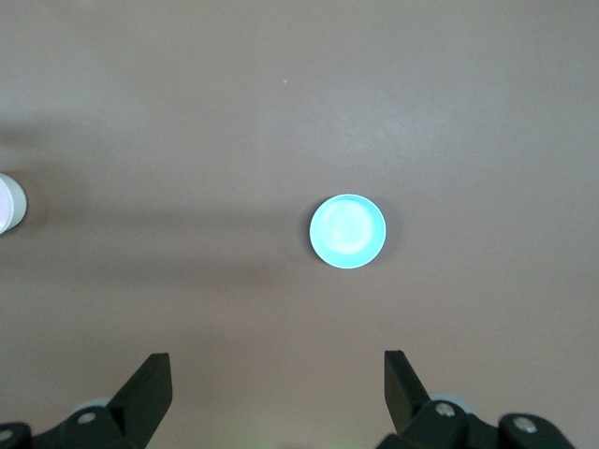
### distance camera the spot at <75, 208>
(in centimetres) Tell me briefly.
Somewhere near 63.8 cm.

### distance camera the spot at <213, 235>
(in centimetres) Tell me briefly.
Somewhere near 63.7 cm.

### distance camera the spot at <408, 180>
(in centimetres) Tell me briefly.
Somewhere near 60.7 cm.

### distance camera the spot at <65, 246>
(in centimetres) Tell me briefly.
Somewhere near 65.1 cm.

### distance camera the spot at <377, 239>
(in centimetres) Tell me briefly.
Somewhere near 59.6 cm.

